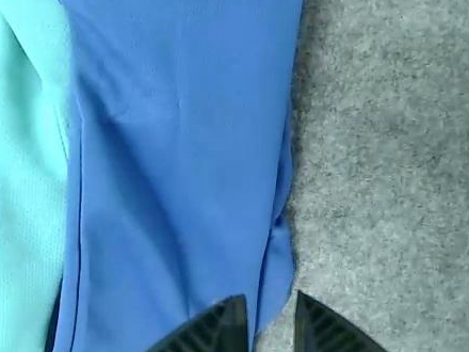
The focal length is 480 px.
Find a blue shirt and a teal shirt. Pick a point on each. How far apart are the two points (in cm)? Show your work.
Blue shirt: at (180, 171), depth ~ 18.5 cm
Teal shirt: at (2, 37), depth ~ 16.0 cm
Gap in the image plane ~ 6.8 cm
Depth gap = 18.5 - 16.0 = 2.5 cm
Distance = sqrt(gap in the image plane**2 + depth gap**2) = sqrt(6.8**2 + 2.5**2) = 7.2 cm
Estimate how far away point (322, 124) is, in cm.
23.0
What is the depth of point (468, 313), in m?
0.244
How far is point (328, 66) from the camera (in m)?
0.226
